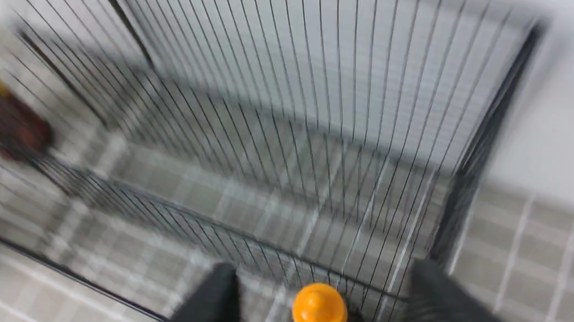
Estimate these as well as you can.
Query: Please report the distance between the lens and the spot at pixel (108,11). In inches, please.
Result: Approx. 20 inches.
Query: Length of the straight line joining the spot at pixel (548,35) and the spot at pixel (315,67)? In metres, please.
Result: Approx. 0.21 metres.
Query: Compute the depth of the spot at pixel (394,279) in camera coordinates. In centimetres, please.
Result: Approx. 49 centimetres.
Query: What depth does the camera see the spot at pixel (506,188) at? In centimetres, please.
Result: Approx. 52 centimetres.
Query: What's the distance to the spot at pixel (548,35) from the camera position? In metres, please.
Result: Approx. 0.31 metres.
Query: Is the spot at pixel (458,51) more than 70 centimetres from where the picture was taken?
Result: No.
